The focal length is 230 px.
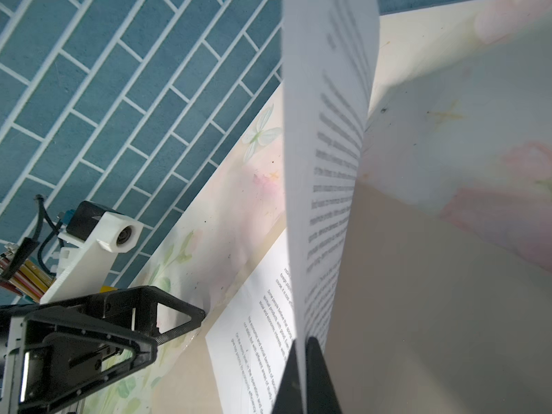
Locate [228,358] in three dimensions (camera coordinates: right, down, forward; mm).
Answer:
(-43, 134, 221)

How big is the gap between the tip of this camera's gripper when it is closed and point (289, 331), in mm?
104

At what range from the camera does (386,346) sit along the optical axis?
13.2cm

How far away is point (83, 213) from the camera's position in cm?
24.8

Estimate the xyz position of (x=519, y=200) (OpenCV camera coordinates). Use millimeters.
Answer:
(141, -4, 119)

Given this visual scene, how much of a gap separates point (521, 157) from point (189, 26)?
1.552 feet

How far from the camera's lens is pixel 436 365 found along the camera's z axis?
11.1 centimetres

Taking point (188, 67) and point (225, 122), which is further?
point (225, 122)

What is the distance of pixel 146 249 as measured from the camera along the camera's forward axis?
1.815ft

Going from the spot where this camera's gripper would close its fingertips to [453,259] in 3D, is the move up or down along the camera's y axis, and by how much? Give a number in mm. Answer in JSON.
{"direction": "up", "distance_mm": 24}

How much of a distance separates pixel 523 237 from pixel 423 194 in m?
0.06

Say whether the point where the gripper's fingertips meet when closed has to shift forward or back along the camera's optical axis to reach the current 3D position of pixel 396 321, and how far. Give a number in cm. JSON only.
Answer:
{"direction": "forward", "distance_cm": 4.2}

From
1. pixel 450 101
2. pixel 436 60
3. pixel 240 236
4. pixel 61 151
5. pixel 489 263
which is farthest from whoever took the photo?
pixel 61 151

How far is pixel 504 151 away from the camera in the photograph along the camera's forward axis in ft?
0.45

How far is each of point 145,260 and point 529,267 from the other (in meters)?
0.63

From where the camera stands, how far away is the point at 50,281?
38.2cm

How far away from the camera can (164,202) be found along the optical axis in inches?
20.56

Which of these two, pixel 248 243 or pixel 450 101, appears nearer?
pixel 450 101

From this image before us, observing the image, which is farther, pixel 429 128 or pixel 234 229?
pixel 234 229

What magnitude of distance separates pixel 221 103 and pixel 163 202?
22.8cm

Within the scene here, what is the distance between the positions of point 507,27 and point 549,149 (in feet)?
0.40

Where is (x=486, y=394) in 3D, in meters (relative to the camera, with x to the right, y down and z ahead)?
(0.098, 0.082, 0.094)

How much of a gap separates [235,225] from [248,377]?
173 mm

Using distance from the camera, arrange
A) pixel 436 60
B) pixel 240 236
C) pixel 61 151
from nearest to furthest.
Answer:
pixel 436 60
pixel 240 236
pixel 61 151

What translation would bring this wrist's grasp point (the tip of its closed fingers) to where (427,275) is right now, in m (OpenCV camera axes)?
(0.085, -0.014, 0.042)

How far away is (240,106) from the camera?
489 mm

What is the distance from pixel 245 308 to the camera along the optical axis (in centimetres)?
23.6
